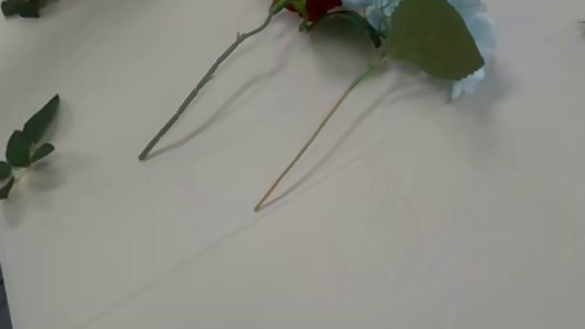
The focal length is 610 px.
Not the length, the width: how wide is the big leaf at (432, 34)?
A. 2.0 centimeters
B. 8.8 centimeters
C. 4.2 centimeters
B
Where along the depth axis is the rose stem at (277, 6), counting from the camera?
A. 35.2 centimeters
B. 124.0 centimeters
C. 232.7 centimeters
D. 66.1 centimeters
D
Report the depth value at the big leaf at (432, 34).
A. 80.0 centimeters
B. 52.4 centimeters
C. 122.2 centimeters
B
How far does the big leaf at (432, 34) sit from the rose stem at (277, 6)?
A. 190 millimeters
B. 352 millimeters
A
